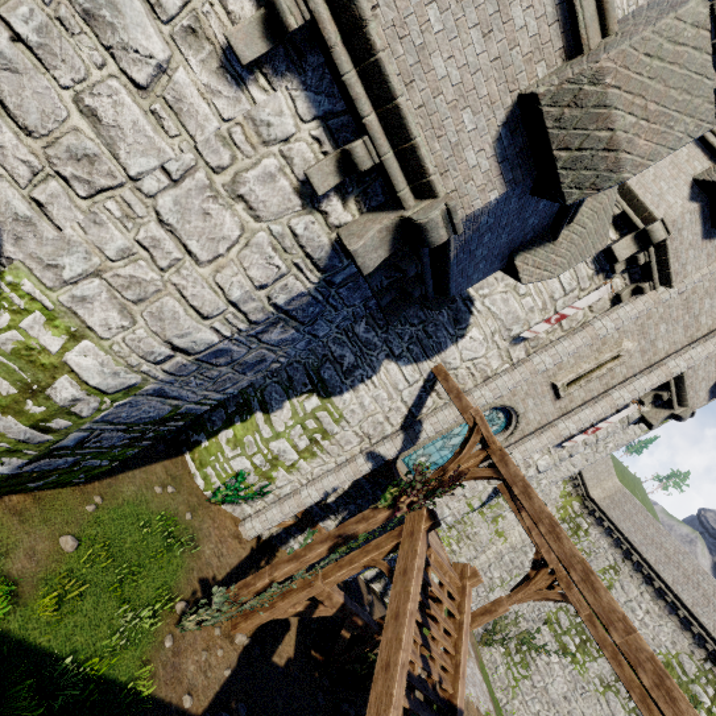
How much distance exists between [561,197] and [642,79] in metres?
1.32

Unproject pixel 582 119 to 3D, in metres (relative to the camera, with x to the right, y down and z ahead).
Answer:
(2.45, -2.61, 4.52)

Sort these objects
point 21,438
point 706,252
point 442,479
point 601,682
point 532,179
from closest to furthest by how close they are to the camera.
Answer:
point 532,179 → point 21,438 → point 442,479 → point 706,252 → point 601,682

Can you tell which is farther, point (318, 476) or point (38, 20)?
point (318, 476)

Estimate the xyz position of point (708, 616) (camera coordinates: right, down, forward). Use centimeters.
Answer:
(2171, 1598, 2569)

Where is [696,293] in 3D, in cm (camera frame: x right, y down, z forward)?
(1017, -194, 1235)

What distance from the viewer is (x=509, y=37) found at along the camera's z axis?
4496 millimetres

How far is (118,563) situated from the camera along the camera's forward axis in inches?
342

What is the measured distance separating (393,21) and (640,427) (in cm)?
2166

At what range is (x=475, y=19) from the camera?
4.35 m

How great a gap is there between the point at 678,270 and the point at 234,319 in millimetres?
11911

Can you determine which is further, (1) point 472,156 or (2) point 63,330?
(2) point 63,330

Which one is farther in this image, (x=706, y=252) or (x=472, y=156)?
(x=706, y=252)

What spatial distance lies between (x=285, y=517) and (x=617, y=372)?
37.3ft

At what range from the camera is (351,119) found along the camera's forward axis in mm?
5011

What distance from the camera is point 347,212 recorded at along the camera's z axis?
5520mm

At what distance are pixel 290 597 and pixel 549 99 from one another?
10.9 metres

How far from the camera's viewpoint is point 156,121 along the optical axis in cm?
469

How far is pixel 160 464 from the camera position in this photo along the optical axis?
11496mm

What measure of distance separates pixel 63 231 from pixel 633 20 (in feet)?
22.9

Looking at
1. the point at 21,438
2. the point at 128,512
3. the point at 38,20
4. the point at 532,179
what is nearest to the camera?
the point at 38,20

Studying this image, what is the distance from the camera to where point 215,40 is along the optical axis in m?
4.44

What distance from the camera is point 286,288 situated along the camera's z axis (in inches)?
236
